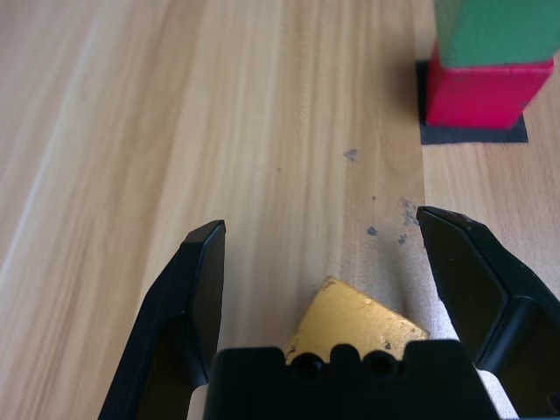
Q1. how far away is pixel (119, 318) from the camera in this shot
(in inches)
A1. 6.7 inches.

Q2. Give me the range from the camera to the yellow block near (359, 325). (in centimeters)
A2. 11.3 centimeters.

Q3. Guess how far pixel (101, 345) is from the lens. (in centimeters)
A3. 16.6 centimeters.

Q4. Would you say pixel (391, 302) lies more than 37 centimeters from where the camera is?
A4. No.

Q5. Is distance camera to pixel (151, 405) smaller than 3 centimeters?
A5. No.

